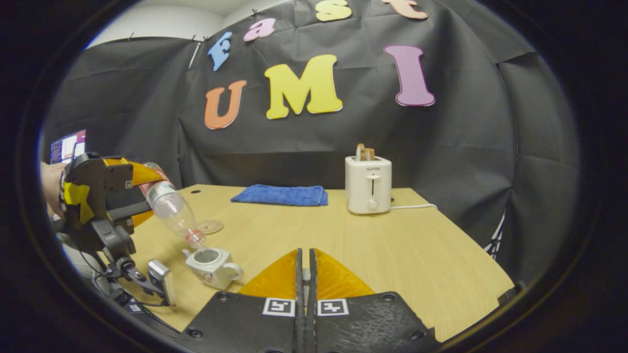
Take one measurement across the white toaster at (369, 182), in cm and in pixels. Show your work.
True size: about 12.6 cm
Endpoints: (345, 182), (391, 182)
Size in pixels = 391 - 345 = 46 px
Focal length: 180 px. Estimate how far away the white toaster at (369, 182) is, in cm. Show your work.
Depth = focal length * true size / size in pixels = 180 * 12.6 / 46 = 49.3 cm
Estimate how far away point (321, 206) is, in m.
0.581
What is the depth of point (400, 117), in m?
0.571
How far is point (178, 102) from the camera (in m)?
0.981
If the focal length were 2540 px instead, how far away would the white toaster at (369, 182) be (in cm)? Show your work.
Depth = focal length * true size / size in pixels = 2540 * 12.6 / 46 = 695.7 cm
